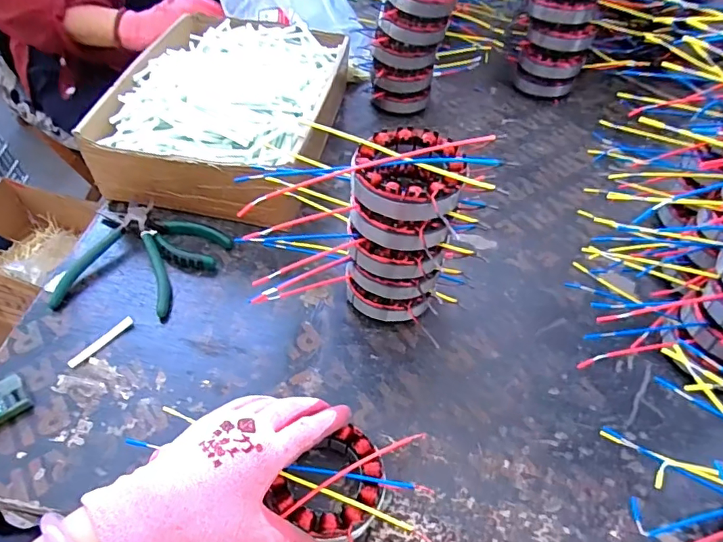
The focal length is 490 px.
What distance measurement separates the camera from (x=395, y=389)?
0.430 meters

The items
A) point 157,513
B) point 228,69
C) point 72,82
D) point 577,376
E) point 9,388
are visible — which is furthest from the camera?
point 72,82

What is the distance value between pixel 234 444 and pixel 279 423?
3.7 centimetres

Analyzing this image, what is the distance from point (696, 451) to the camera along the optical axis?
0.415 m

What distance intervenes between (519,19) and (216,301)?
595 millimetres

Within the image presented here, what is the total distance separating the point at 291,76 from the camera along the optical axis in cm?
61.9

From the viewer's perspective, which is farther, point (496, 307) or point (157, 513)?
point (496, 307)

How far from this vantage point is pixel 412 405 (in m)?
0.423

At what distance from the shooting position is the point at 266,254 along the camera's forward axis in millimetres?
524

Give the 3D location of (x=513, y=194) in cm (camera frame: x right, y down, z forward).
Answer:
(18.5, -9.3, 62.9)

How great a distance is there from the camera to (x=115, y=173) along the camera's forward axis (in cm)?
51.2

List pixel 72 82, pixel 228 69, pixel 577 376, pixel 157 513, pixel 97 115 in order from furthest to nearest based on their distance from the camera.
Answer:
pixel 72 82 → pixel 228 69 → pixel 97 115 → pixel 577 376 → pixel 157 513

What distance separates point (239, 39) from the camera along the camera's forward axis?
66.4 cm

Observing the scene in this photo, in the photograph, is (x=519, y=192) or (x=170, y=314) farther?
(x=519, y=192)

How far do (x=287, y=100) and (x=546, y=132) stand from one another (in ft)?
1.208

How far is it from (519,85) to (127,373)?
2.285 ft

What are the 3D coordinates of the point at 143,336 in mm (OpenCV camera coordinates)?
(-206, 62, 439)

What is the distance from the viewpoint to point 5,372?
39.9cm

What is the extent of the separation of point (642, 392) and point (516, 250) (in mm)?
185

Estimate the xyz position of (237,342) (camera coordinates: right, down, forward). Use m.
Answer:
(-0.118, 0.068, 0.448)

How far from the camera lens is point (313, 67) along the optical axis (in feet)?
2.127

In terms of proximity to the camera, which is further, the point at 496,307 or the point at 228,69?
the point at 228,69

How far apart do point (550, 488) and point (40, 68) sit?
1049 mm
